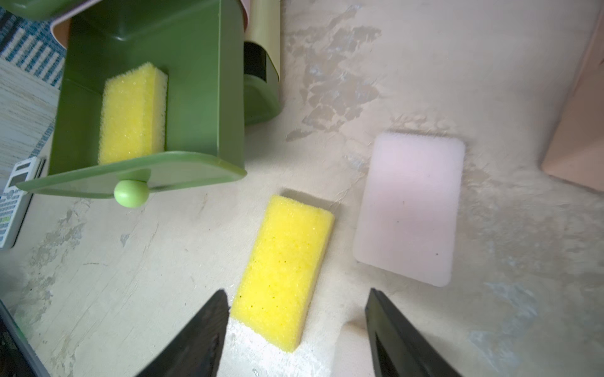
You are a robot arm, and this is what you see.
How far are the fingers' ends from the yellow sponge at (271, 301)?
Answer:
It's 11.1 cm.
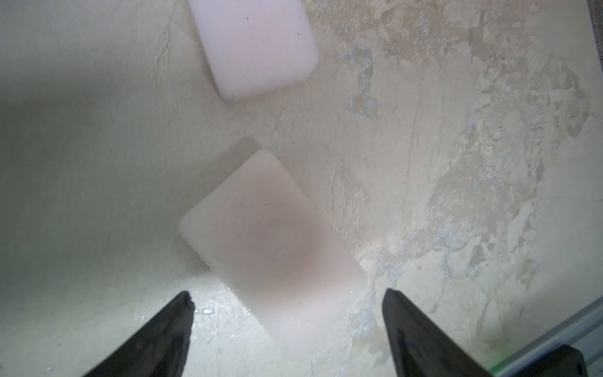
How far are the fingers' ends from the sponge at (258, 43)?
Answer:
It's 13.3 cm.
